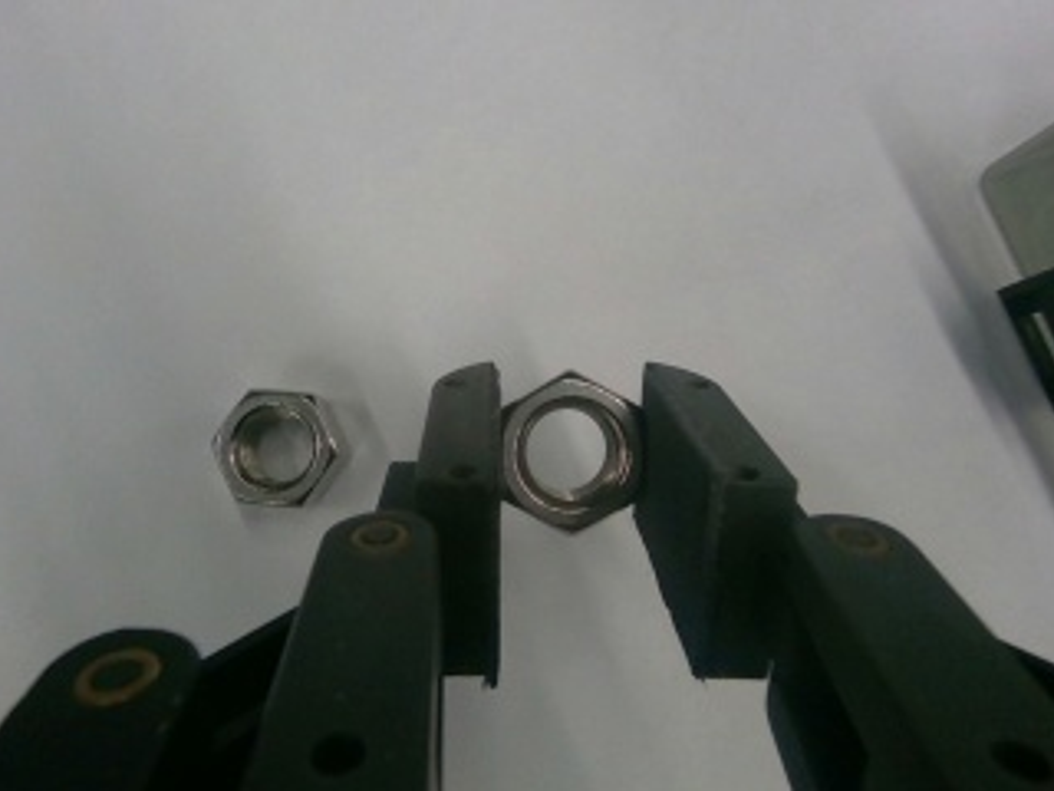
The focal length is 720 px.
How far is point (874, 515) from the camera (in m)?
0.140
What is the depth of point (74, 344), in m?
0.140
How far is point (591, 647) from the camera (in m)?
0.136
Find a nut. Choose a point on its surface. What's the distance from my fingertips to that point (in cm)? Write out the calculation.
Where the fingertips would meet: at (558, 450), depth ~ 11.2 cm
Nut: at (268, 410), depth ~ 13.0 cm
Ahead = object depth - fingertip depth = 13.0 - 11.2 = 1.8 cm
Right of the fingertips ~ -5.1 cm
Down from the fingertips ~ -0.6 cm
Distance = sqrt(ahead**2 + right**2 + down**2) = sqrt(1.8**2 + (-5.1)**2 + (-0.6)**2) = 5.4 cm
